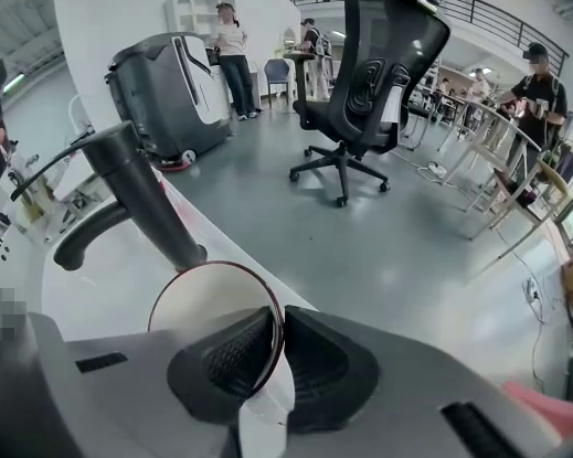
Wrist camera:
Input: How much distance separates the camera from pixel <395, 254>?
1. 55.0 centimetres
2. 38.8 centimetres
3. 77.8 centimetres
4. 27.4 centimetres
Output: 3. 77.8 centimetres
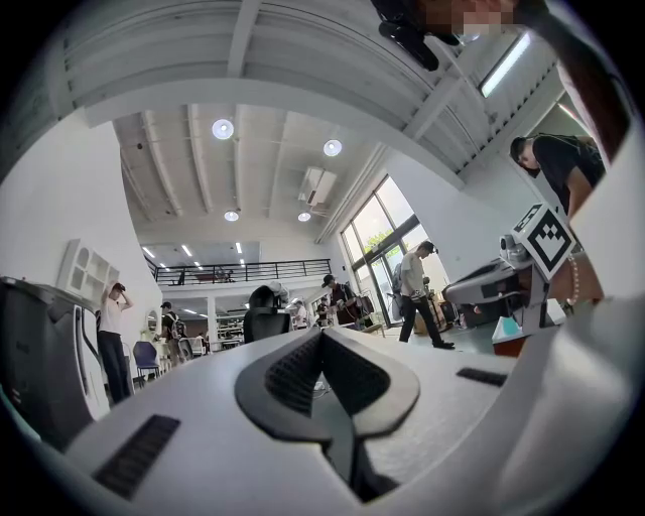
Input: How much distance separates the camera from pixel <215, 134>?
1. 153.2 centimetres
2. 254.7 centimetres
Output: 2. 254.7 centimetres
